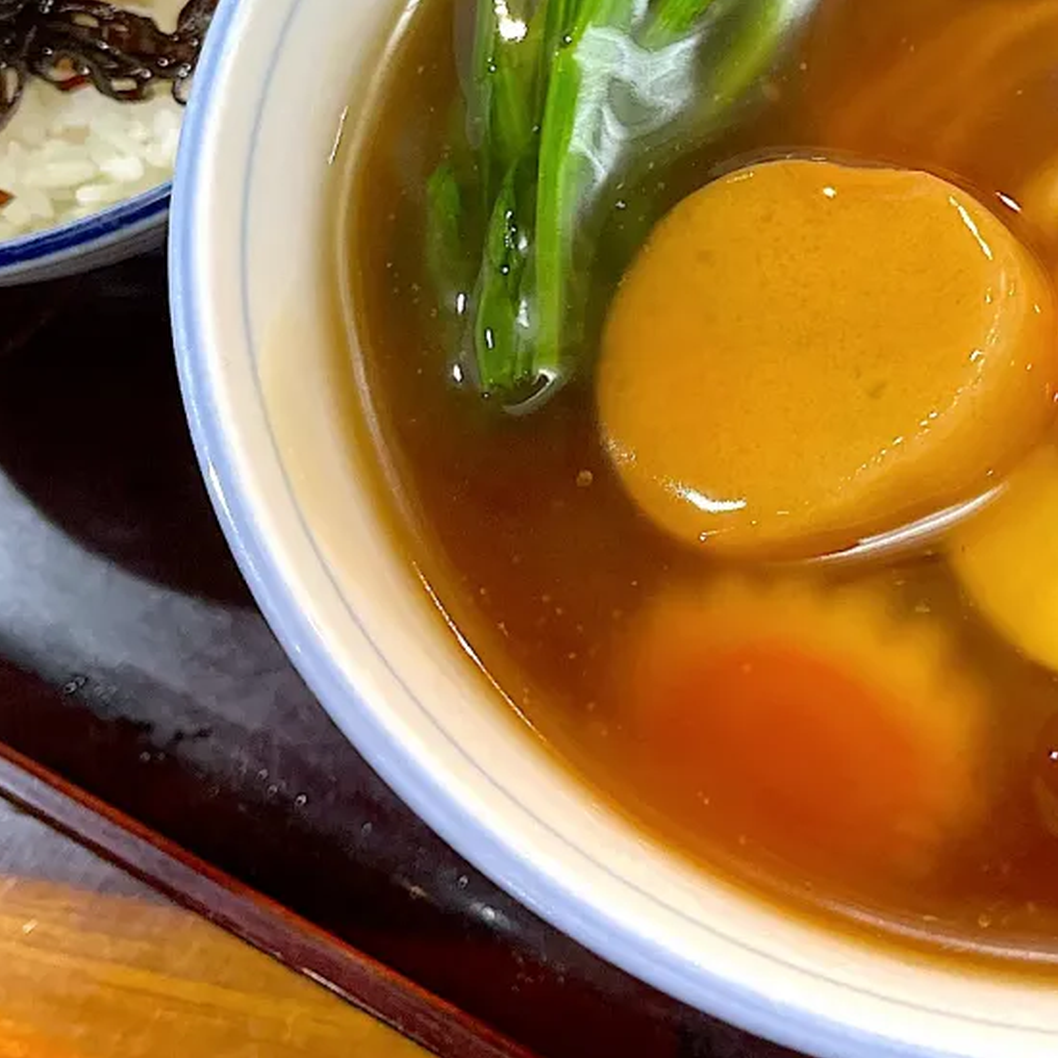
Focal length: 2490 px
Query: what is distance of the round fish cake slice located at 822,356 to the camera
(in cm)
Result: 23.6
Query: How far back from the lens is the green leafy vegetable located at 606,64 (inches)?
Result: 10.0
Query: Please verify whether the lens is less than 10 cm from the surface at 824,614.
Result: nope
